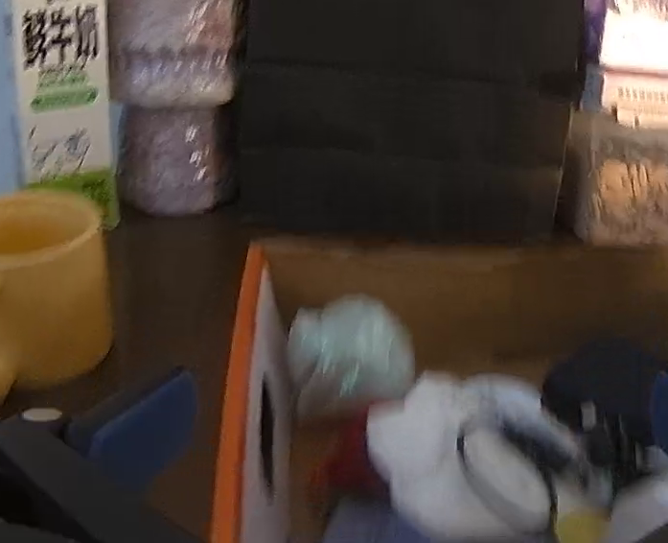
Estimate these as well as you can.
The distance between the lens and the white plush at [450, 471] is 10 inches.
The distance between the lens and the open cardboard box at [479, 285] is 15 inches.
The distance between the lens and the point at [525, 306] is 15 inches.
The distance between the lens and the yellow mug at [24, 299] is 13 inches.
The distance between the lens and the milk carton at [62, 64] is 19 inches.
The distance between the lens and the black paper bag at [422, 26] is 20 inches.
